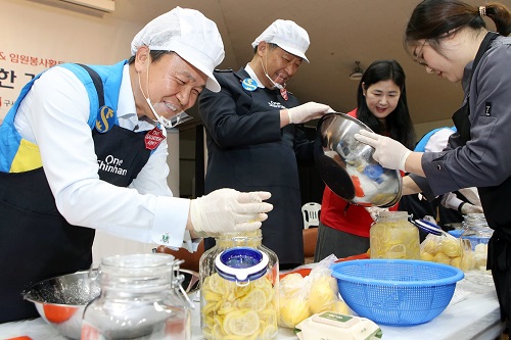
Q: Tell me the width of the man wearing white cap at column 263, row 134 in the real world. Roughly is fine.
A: 0.5 m
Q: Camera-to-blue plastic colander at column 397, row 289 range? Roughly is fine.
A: 1.5 m
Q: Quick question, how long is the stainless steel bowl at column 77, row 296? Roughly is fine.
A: 0.4 m
